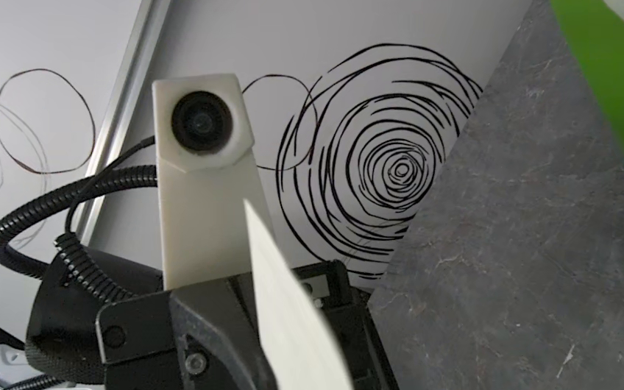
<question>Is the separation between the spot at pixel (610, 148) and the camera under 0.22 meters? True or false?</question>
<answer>false</answer>
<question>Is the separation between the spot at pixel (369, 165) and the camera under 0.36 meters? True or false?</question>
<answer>false</answer>
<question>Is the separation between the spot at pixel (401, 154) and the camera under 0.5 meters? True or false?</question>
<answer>false</answer>
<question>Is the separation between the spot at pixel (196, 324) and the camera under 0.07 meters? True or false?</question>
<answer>false</answer>
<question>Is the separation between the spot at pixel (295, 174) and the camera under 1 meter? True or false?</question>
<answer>true</answer>
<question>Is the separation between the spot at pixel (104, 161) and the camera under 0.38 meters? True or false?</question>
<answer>false</answer>
